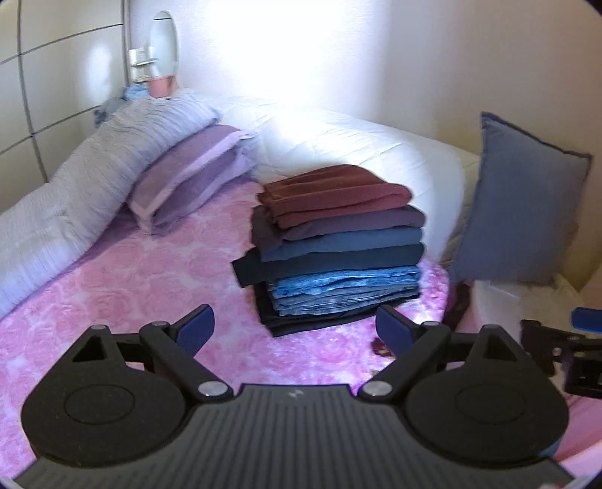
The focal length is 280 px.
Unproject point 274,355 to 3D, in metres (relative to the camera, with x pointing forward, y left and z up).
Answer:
(0.485, 0.040, -0.215)

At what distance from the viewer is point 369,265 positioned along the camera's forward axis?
19.93 inches

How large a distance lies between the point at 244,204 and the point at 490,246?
722 mm

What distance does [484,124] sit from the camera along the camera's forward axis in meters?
0.489

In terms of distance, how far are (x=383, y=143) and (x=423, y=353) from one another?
751mm

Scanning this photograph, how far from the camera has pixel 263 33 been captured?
848mm

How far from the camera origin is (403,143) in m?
0.706

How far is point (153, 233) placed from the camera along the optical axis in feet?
2.347

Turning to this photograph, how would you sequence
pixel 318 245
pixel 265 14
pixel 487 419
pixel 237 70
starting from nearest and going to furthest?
pixel 487 419 → pixel 318 245 → pixel 265 14 → pixel 237 70

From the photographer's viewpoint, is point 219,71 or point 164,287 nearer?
point 164,287

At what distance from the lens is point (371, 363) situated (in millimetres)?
464

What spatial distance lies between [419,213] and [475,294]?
293 mm

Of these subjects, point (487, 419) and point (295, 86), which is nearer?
point (487, 419)

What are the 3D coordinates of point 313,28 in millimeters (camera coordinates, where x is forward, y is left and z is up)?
(759, -60, 724)

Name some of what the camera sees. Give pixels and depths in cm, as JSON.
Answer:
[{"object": "maroon garment", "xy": [335, 196], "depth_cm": 48.9}, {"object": "pink flowered bedspread", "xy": [131, 301], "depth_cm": 57.5}]

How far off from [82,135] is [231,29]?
3.841ft

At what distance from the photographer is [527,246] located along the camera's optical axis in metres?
0.510

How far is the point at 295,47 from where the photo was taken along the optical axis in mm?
834
